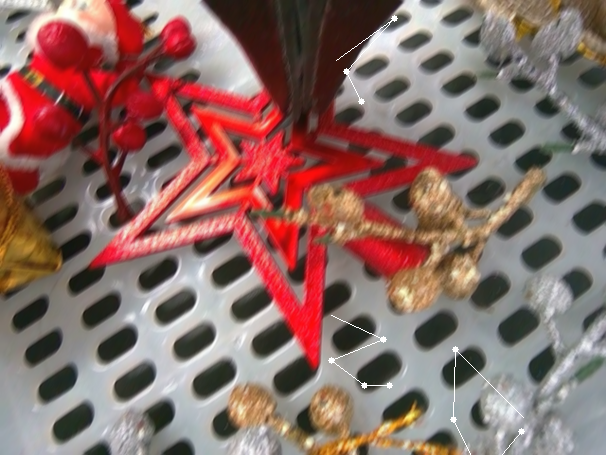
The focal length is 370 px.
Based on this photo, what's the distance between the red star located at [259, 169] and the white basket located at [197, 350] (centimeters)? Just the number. 4.6
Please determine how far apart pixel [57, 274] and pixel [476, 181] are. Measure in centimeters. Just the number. 11.0
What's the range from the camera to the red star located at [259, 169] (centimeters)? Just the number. 9.4
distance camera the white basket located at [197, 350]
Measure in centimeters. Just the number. 8.7
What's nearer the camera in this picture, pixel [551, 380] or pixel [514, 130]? pixel [551, 380]
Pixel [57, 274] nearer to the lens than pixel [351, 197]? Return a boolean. false
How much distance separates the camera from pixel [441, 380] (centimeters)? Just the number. 8.0
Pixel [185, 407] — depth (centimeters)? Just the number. 8.1
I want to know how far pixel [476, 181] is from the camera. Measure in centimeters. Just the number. 9.5
